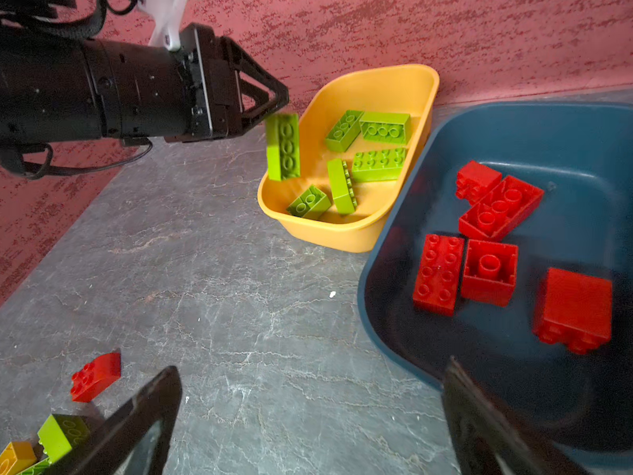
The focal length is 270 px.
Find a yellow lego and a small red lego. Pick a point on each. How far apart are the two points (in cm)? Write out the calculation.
Yellow lego: pixel (17, 457), depth ~ 29.0 cm
Small red lego: pixel (94, 378), depth ~ 31.4 cm
Gap across the image ~ 9.4 cm
Depth gap = 31.4 - 29.0 = 2.4 cm
Distance = sqrt(gap across the image**2 + depth gap**2) = sqrt(9.4**2 + 2.4**2) = 9.7 cm
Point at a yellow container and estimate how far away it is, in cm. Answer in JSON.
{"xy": [397, 88], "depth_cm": 36.1}
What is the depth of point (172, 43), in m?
0.190
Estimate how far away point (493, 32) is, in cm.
31.2
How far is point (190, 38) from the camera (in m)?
0.176
